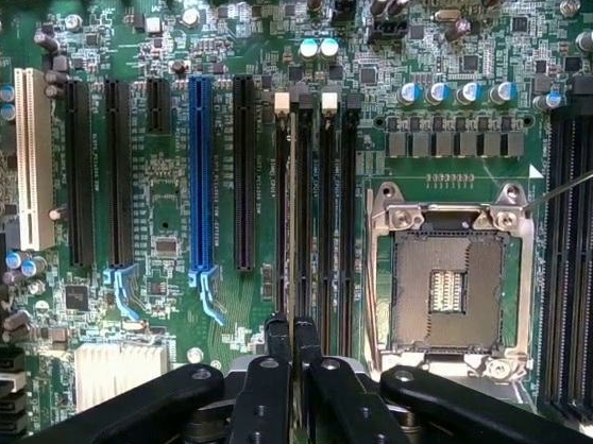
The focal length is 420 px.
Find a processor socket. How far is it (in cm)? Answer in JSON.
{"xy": [446, 291], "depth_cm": 19.6}
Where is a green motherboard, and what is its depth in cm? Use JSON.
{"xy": [163, 174], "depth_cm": 20.4}
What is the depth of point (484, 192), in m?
0.192
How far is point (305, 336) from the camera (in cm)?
13.4
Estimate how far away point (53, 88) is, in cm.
19.4
